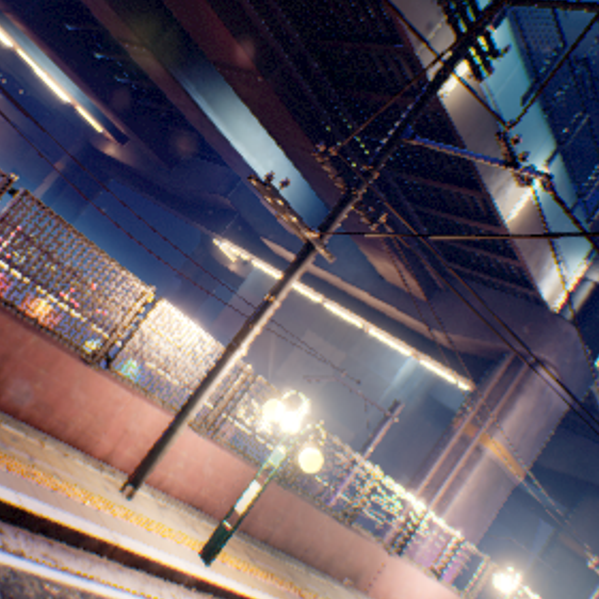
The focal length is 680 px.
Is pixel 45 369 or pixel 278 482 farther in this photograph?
pixel 278 482

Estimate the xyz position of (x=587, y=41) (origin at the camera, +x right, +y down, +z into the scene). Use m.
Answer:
(13.51, -12.53, 33.29)

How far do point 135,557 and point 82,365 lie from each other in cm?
231

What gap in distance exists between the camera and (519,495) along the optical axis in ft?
161

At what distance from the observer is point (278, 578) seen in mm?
11282

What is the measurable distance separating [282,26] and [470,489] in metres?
14.5

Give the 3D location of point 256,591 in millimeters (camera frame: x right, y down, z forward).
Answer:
(-661, 3807, 9766)

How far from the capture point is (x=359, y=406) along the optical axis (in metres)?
35.5

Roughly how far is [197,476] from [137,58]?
1489cm

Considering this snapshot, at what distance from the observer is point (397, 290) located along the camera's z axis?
986 inches

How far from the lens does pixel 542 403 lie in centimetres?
2290

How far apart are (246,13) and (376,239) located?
935 cm

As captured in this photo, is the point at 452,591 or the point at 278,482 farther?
the point at 452,591

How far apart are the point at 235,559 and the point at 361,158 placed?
39.4ft

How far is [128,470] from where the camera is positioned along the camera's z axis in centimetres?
979

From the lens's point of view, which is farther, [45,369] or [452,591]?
[452,591]

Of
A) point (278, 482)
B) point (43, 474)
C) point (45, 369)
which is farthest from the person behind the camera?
point (278, 482)

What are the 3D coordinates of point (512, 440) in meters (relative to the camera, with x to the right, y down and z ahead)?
(6.19, 3.99, 22.45)

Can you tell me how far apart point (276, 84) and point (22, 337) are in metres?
10.4

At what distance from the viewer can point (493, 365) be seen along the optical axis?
2287 centimetres

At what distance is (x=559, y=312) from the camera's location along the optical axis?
74.1 ft

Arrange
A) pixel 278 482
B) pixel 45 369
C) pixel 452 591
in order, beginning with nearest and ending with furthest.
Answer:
pixel 45 369 < pixel 278 482 < pixel 452 591

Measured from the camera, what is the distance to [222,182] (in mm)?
32410
